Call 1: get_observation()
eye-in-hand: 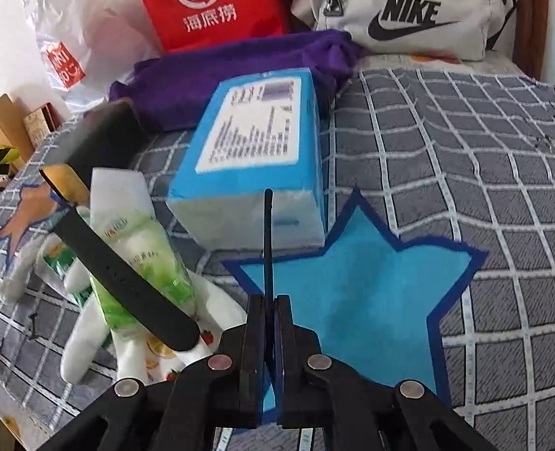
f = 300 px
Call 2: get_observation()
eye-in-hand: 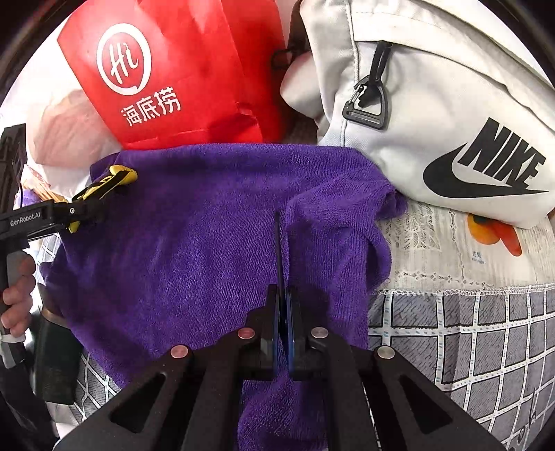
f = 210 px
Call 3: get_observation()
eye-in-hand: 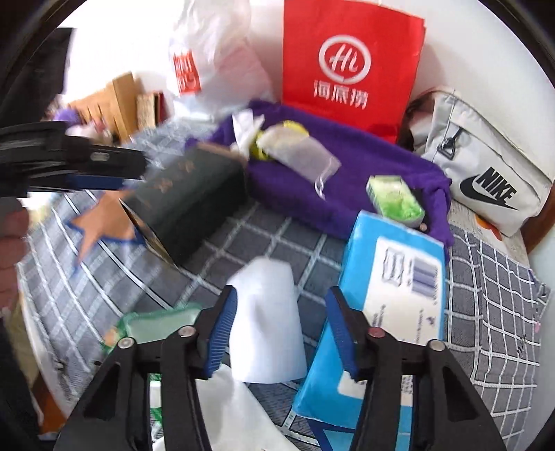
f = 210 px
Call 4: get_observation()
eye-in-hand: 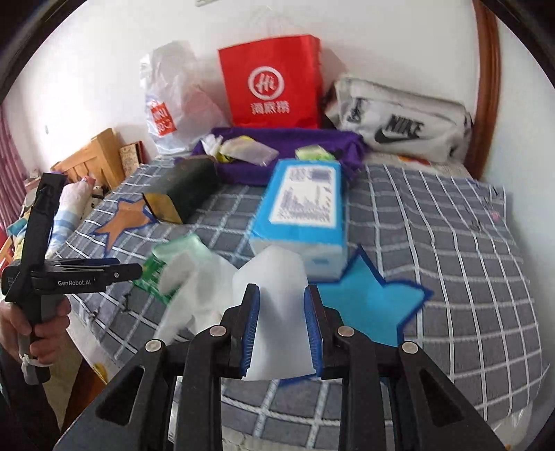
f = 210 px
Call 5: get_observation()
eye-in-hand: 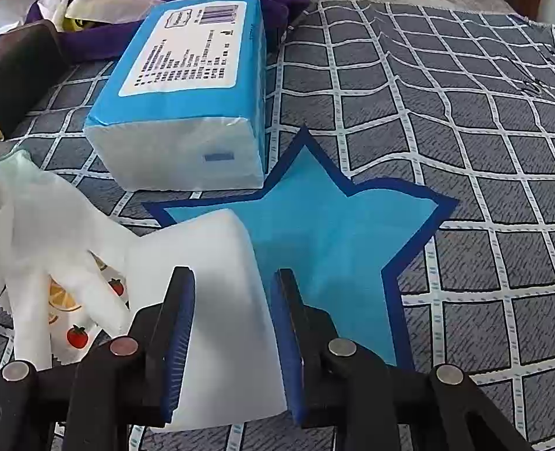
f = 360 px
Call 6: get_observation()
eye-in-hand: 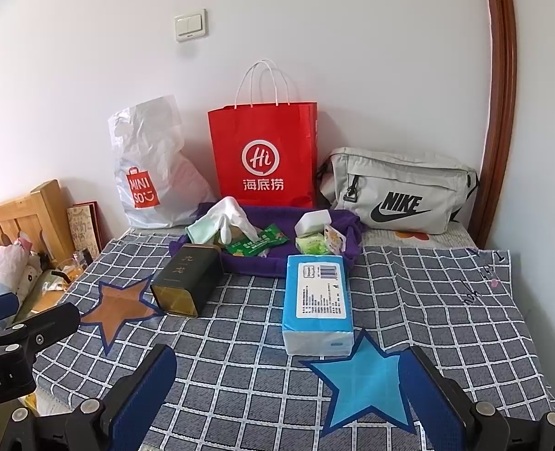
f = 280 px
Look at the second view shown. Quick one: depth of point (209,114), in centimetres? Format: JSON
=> {"estimate_cm": 15.8}
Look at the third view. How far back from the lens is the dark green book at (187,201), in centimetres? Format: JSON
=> {"estimate_cm": 16.9}
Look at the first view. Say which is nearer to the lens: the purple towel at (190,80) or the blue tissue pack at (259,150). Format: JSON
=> {"estimate": "blue tissue pack"}
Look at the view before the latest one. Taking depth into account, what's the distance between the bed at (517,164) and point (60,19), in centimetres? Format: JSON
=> {"estimate_cm": 48.6}
